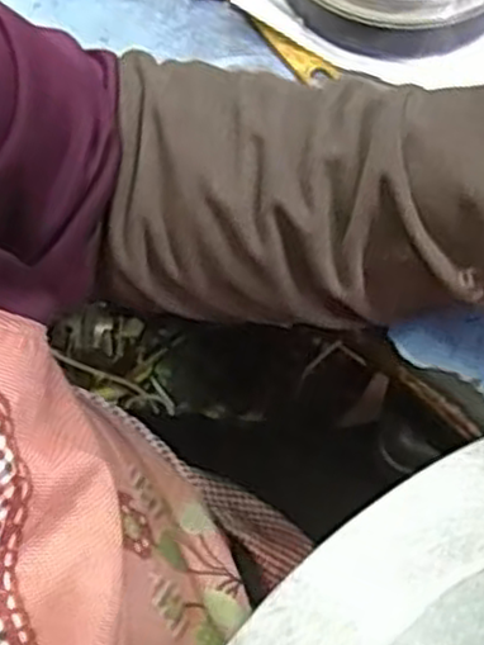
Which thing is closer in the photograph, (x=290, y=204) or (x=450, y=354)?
(x=290, y=204)

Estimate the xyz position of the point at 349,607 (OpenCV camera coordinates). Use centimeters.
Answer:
(4.3, 11.6, 36.0)

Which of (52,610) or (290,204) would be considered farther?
(290,204)

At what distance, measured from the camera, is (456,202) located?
1.100 feet

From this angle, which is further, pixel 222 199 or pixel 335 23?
pixel 335 23

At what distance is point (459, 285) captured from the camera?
0.348 m

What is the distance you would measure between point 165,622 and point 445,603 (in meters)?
0.122

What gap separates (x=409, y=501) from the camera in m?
0.379

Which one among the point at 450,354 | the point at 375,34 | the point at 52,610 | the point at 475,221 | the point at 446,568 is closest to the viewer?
the point at 52,610

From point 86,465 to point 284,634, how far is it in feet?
0.344

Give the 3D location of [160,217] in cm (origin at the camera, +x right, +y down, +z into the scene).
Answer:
(-3.5, -4.4, 37.5)

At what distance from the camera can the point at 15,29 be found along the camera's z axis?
13.55 inches

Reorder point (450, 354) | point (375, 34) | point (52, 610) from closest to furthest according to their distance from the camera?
1. point (52, 610)
2. point (450, 354)
3. point (375, 34)

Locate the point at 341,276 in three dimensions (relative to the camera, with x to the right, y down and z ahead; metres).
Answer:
(0.041, -0.019, 0.368)

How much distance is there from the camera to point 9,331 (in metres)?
0.315

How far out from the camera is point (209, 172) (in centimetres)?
36.7

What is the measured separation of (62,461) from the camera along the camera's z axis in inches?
13.21

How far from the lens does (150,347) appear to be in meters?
1.287

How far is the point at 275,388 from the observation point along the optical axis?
131.8 centimetres

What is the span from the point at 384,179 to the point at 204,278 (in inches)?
3.60

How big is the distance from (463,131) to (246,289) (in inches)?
4.32

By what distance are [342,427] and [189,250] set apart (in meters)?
0.937

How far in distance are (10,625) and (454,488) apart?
0.627 feet
